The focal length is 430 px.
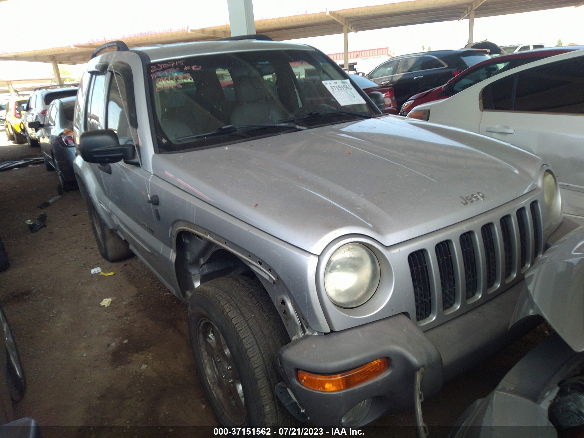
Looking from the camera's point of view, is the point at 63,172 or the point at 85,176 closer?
the point at 85,176

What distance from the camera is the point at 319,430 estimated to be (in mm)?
2016

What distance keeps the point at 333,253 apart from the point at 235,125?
1.45 meters

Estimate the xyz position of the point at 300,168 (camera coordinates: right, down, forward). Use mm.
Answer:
(43, -248, 2131)

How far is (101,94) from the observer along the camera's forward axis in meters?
3.43

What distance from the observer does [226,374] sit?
2141 millimetres

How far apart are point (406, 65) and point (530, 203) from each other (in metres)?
10.7

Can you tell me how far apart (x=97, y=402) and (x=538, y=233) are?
2645 millimetres

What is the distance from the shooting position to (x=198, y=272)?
8.15 ft

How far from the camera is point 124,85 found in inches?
111

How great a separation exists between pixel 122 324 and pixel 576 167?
3655 millimetres

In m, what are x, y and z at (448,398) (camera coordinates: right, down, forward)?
(0.85, 0.98, 2.34)

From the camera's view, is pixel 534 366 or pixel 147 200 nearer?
pixel 534 366

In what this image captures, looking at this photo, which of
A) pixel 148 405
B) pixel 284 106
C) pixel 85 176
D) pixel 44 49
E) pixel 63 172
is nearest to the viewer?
pixel 148 405

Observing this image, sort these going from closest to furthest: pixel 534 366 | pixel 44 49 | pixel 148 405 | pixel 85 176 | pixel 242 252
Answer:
pixel 534 366 → pixel 242 252 → pixel 148 405 → pixel 85 176 → pixel 44 49

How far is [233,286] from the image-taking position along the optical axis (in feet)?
6.51

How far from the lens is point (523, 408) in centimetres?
128

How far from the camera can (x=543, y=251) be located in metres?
2.16

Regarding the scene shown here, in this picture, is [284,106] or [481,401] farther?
[284,106]

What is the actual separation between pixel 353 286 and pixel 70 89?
10391mm

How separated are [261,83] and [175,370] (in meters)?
2.01

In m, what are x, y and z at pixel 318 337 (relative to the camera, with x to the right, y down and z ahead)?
(0.10, 0.43, 1.58)

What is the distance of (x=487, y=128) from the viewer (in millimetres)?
3912
